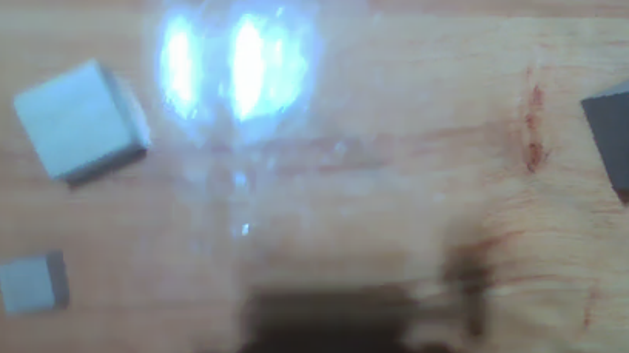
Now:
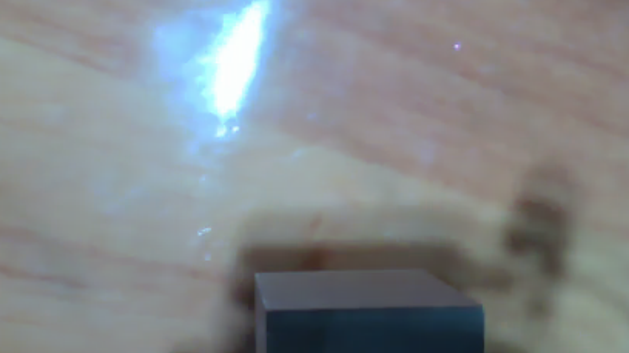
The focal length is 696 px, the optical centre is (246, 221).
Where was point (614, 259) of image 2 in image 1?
out of view
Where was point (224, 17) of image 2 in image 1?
out of view
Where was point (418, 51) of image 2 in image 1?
out of view
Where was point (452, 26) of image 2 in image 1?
out of view
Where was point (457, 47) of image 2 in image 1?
out of view
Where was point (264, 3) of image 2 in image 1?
out of view
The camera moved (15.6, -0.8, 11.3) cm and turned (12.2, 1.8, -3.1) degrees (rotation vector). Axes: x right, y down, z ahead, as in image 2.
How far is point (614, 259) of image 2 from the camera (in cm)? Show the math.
Same point in image 1: out of view, so can't triangulate
Estimated depth ≈ 29.7 cm
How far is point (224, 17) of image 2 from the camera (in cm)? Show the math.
Same point in image 1: out of view, so can't triangulate
Estimated depth ≈ 28.2 cm
